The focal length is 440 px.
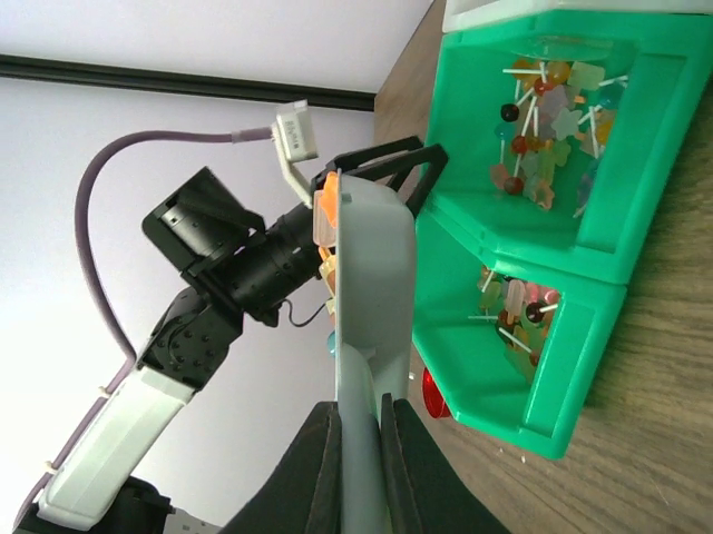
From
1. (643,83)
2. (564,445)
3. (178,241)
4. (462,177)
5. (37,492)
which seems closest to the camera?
(643,83)

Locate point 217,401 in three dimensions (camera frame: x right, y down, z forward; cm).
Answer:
(-25.5, 25.1, 80.9)

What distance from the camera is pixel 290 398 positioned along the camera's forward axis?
83.3 centimetres

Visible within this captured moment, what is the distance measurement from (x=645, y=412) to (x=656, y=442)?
1.6 cm

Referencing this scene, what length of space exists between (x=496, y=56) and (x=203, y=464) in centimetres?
81.0

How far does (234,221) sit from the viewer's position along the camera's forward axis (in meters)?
0.334

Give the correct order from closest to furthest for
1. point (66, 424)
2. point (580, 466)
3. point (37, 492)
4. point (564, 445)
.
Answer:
point (564, 445), point (580, 466), point (37, 492), point (66, 424)

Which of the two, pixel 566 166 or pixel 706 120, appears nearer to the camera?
pixel 706 120

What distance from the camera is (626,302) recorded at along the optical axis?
0.824 feet

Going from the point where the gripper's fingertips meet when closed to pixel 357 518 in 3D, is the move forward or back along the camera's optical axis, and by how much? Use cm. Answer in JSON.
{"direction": "back", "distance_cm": 2.8}

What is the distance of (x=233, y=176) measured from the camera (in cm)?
83.9

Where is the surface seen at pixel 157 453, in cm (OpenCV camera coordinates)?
(-35.9, 34.1, 78.7)

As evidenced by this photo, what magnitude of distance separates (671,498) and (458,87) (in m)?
0.291

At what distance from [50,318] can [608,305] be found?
2.858 feet

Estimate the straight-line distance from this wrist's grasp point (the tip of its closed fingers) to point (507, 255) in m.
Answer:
0.173

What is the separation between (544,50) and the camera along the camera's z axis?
24.7 cm

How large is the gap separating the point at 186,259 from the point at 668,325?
31.7 cm

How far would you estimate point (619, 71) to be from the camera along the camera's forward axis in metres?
0.250

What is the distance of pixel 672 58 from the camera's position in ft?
0.606

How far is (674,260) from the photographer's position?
0.222 metres

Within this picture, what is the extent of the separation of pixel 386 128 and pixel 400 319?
2.261ft

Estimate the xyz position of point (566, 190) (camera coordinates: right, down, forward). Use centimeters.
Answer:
(14.7, -5.3, 29.8)

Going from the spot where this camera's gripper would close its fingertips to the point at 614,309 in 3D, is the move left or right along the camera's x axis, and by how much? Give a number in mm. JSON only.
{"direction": "right", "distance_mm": 134}

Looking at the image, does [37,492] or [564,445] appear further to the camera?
[37,492]

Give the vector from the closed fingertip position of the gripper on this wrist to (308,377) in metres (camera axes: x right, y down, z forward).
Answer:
(-0.091, 0.180, 0.746)

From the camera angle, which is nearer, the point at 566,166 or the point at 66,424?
the point at 566,166

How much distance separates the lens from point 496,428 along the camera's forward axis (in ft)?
0.909
